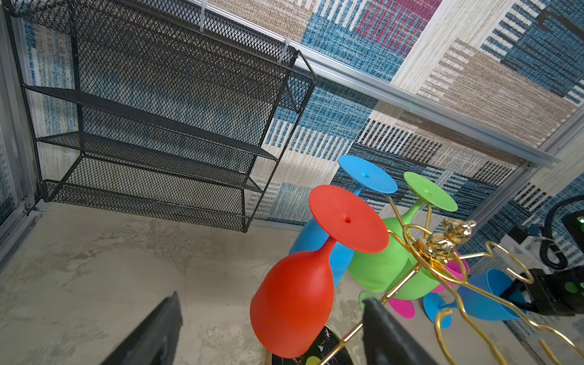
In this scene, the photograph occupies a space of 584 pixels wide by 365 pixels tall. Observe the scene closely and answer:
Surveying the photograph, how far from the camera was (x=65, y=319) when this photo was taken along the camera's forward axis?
0.320 m

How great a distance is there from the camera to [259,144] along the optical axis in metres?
0.494

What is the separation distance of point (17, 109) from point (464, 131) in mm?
859

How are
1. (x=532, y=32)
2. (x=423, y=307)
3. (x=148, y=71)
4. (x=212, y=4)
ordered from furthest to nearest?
(x=423, y=307) → (x=532, y=32) → (x=148, y=71) → (x=212, y=4)

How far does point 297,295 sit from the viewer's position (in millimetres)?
245

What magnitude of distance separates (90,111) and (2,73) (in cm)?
11.5

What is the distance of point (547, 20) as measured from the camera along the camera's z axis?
20.37 inches

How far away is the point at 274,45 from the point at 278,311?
35.1 cm

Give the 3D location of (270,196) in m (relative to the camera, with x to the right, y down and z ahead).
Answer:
(-0.059, 0.032, 0.632)

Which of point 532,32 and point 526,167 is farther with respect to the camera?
point 526,167

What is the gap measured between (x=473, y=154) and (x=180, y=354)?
81.8 cm

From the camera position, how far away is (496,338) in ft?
2.238

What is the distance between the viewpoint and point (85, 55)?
0.357m

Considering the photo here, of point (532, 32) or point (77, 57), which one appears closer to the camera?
point (77, 57)

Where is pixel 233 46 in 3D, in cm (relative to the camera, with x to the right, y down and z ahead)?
(-9.1, -19.6, 36.0)

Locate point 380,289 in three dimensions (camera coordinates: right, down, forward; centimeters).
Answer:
(13.6, 15.8, 40.8)

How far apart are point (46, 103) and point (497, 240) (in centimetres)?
119.6

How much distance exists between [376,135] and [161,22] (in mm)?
488

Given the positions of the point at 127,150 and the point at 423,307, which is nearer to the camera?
the point at 127,150

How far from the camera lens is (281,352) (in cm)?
26.9

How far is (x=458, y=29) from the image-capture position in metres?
0.486

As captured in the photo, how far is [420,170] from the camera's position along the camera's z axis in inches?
28.15

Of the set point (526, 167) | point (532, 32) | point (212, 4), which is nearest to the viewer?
point (212, 4)
